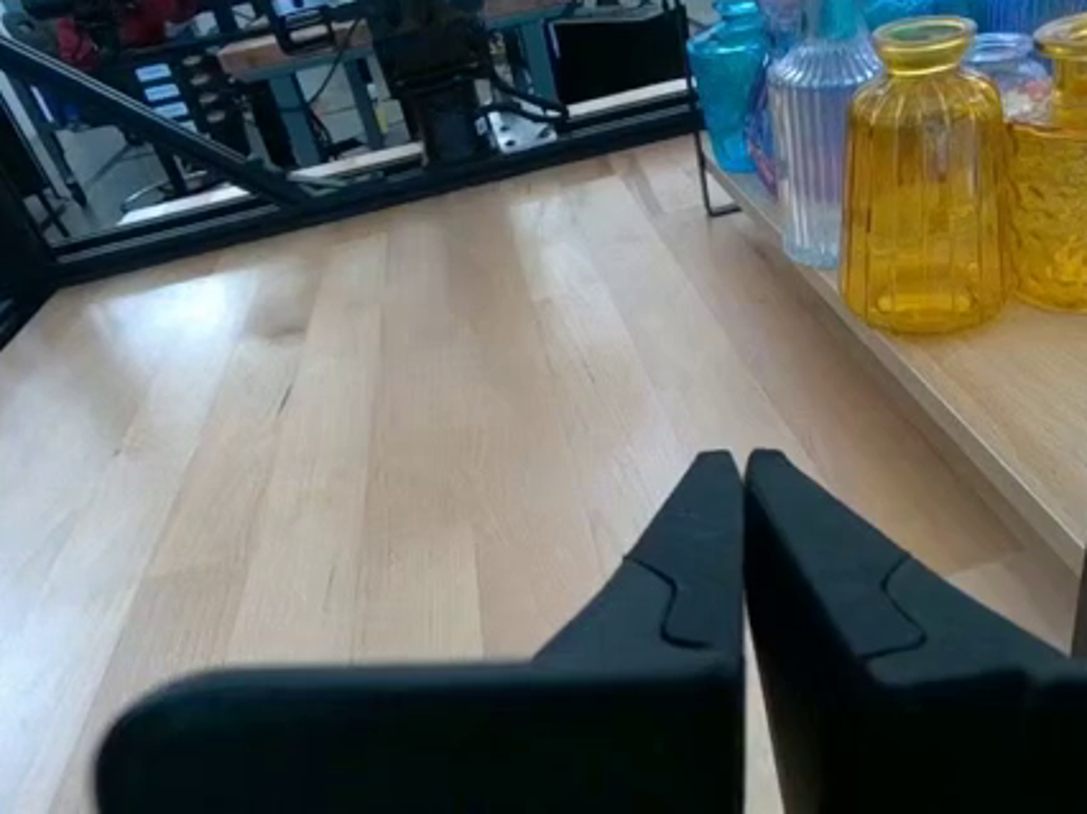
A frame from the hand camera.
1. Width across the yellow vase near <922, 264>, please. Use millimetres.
57 millimetres
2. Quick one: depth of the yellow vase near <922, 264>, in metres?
0.316 metres
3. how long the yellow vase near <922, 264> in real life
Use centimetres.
11.7 centimetres
